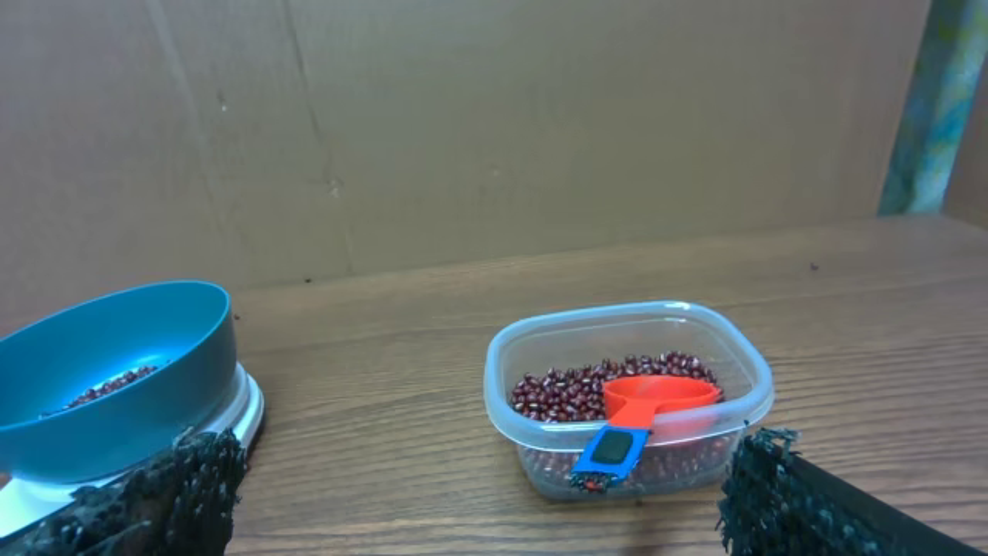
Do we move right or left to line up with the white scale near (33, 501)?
left
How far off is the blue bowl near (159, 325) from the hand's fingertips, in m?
around 0.415 m
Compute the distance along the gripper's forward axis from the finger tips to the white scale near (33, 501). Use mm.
around 156 mm
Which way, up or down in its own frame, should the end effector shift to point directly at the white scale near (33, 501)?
down
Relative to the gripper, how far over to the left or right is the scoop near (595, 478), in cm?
right 4.1 cm
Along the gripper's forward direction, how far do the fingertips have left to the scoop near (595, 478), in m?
around 0.073 m
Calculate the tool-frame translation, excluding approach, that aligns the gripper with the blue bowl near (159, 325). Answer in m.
left 0.273 m, then down 0.136 m
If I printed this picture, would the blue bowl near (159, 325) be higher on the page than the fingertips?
yes
